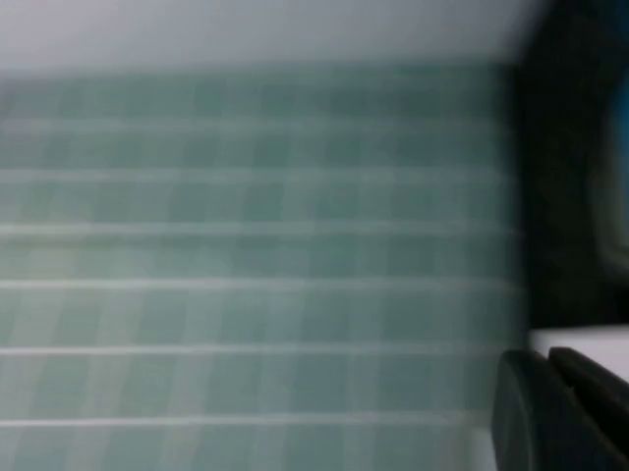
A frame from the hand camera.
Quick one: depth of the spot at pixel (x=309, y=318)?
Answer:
Close to 0.379 metres.
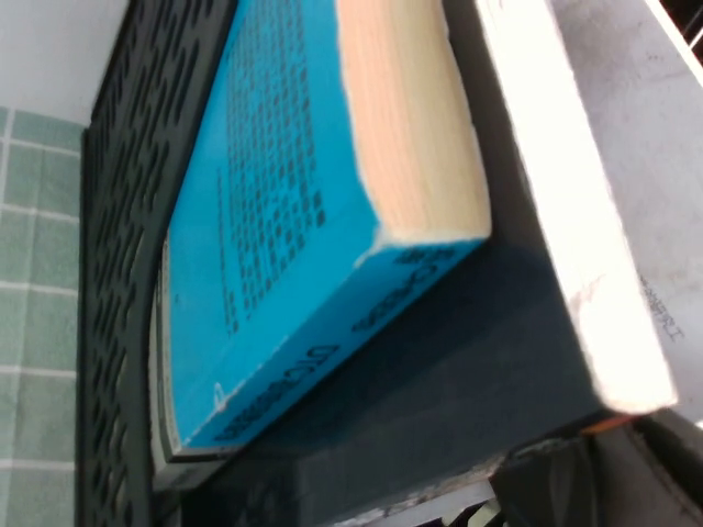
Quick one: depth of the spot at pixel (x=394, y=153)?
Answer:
Close to 0.107 metres.
